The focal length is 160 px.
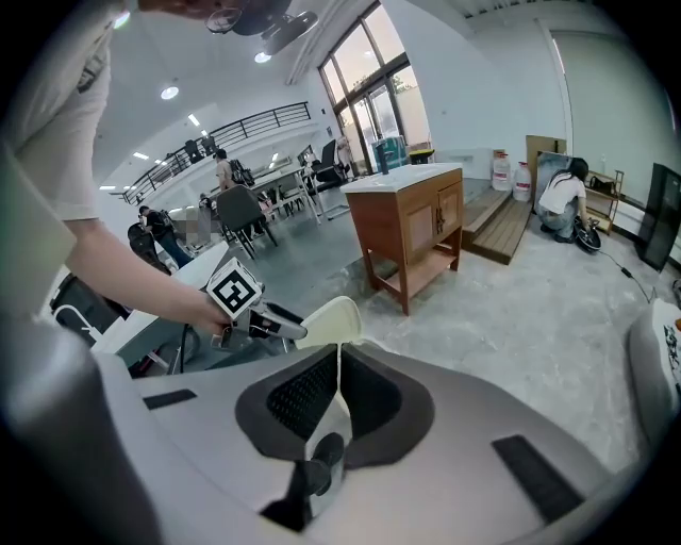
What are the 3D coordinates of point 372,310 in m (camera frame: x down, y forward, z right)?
(0.279, 1.075, 0.216)

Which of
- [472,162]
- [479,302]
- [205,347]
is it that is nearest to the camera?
[205,347]

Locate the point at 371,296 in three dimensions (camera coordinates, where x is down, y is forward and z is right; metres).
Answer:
(0.200, 1.177, 0.226)

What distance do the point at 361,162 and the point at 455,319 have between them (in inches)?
207.42

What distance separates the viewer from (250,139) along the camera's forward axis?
4.14 metres

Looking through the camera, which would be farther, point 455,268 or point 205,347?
point 455,268

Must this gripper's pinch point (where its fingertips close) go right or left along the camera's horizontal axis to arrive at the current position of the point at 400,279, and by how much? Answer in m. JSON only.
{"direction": "right", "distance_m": 0.319}

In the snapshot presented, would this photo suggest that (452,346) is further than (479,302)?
No

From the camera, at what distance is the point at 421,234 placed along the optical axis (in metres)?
0.71

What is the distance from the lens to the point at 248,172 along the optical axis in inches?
87.40

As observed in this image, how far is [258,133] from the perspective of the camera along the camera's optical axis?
4.16m

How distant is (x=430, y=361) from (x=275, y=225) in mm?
3101

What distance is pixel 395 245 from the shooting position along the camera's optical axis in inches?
28.06

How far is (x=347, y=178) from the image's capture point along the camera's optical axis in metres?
5.16

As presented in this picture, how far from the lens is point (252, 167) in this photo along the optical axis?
464.5 centimetres

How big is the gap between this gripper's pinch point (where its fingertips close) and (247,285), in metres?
0.20

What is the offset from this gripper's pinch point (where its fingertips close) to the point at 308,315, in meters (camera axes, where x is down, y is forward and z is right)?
(0.260, 0.956, -0.219)

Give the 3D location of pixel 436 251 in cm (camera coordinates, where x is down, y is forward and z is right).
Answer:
(-13.7, 113.8, 73.6)

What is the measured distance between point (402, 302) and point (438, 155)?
3.00 meters

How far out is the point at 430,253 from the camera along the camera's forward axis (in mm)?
1144

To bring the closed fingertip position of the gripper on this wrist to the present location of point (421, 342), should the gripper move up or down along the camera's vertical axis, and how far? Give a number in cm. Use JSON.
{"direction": "down", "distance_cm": 34.5}

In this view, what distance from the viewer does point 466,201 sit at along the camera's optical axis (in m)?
1.51

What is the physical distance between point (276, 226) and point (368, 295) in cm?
234.2

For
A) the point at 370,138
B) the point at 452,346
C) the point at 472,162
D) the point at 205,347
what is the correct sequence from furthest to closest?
the point at 370,138, the point at 472,162, the point at 452,346, the point at 205,347

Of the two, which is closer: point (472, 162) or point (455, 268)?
point (455, 268)

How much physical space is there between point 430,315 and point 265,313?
3.104ft

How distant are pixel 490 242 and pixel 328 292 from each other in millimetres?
1364
